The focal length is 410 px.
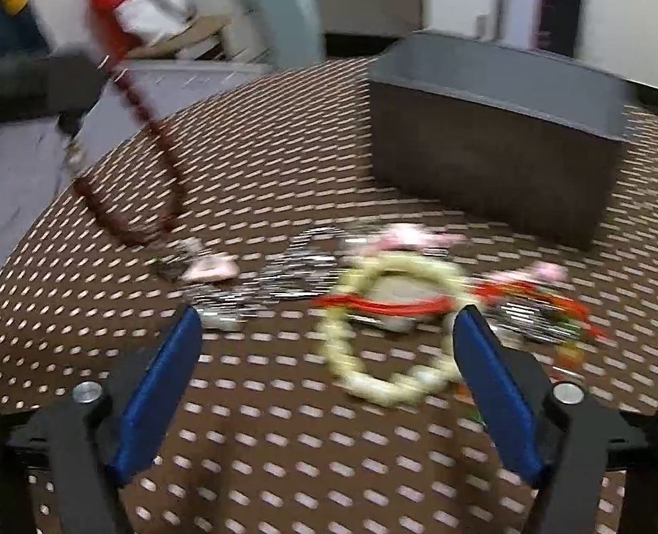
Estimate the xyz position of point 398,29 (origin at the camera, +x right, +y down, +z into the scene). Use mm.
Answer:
(376, -1249, 1923)

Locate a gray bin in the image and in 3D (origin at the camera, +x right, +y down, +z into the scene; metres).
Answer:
(495, 143), at (0.078, -0.055, 0.176)

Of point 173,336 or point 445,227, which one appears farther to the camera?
point 445,227

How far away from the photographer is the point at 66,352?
0.565ft

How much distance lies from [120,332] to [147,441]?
4.79 inches

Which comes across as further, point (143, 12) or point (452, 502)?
point (143, 12)

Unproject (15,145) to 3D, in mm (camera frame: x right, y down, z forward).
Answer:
(-685, -235, 682)

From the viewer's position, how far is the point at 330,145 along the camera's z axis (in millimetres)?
268

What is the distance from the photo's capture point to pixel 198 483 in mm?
133

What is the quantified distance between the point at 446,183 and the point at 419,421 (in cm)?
12.4

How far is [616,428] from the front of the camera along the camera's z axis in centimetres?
6.5

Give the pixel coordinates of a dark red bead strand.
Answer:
(140, 143)

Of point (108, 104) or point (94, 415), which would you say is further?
point (108, 104)

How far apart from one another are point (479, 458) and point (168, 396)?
0.109 metres

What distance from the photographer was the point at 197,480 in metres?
0.134

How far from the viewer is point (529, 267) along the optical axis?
18.9 centimetres

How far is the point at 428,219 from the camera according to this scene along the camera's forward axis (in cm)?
21.5

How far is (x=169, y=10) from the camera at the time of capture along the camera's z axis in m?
1.304

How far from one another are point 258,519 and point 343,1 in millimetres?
2342

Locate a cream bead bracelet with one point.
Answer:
[381,337]
